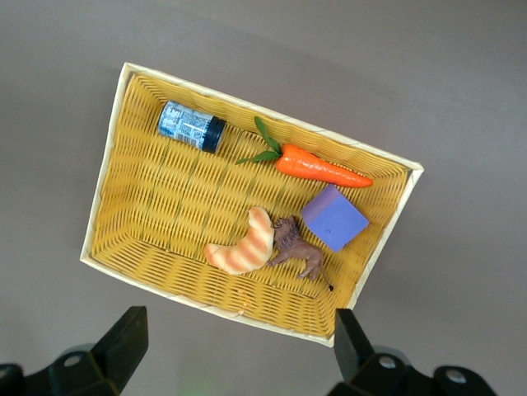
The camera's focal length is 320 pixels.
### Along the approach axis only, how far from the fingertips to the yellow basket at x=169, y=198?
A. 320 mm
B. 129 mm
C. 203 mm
A. 320 mm

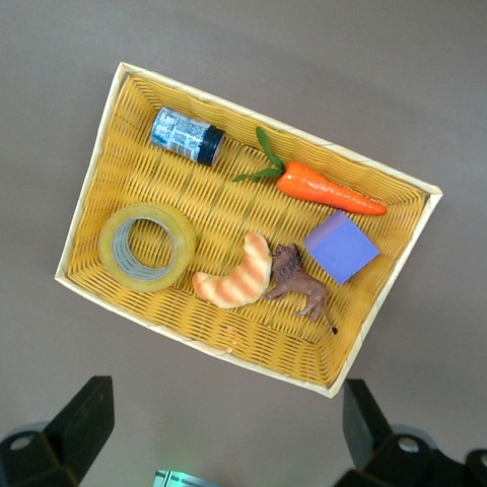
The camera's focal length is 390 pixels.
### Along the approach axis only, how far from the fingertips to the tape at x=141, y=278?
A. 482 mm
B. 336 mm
B. 336 mm

